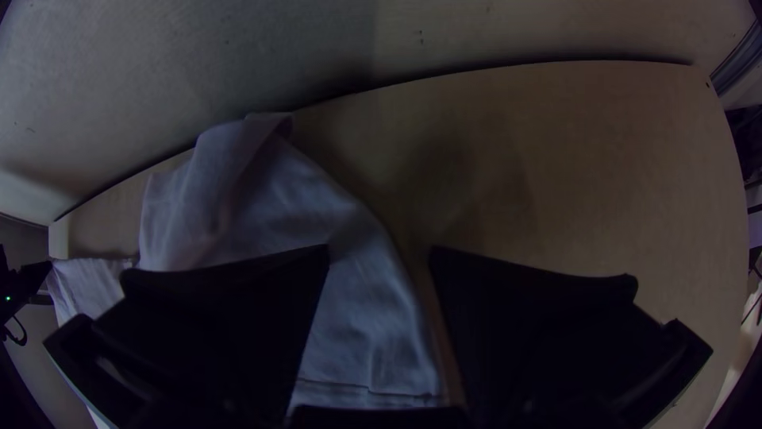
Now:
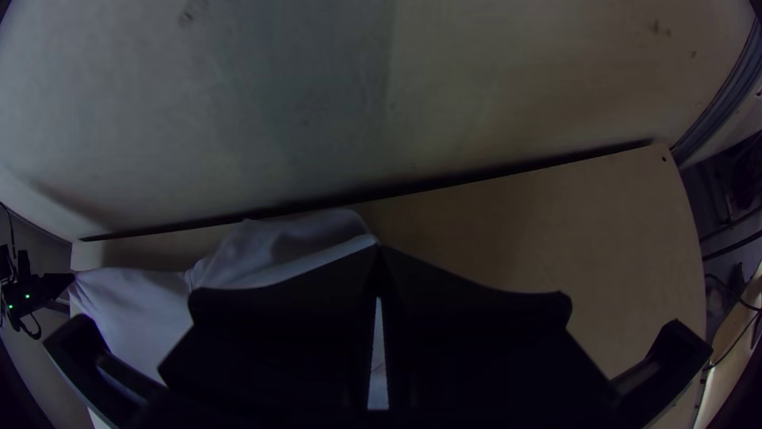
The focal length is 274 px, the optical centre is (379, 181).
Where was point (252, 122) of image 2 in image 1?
out of view
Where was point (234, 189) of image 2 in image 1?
[170, 102]
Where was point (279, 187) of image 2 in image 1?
[225, 88]
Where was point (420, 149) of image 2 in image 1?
[436, 0]
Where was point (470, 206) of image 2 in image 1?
[513, 95]
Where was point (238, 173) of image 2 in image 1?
[167, 71]
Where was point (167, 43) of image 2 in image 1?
out of view
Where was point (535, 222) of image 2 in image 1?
[602, 124]
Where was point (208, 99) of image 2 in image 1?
out of view
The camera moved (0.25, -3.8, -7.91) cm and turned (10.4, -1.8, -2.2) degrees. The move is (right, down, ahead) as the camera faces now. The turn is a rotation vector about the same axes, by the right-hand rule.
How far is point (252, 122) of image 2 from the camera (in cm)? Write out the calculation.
In image 1: out of view, so can't triangulate
Depth ≈ 15.0 cm
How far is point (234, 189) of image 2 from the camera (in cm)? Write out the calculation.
In image 1: (170, 102)
Lens distortion: too large to triangulate
Depth ≈ 22.2 cm
